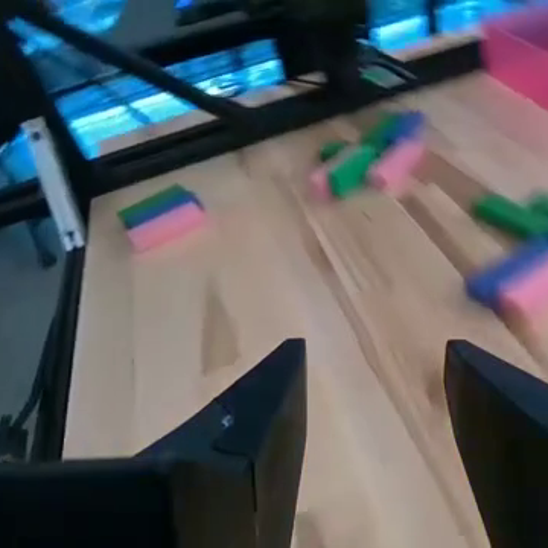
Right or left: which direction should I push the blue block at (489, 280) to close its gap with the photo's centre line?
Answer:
left
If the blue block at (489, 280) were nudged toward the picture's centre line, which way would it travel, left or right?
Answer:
left
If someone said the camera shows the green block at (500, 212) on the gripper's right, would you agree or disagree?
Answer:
agree
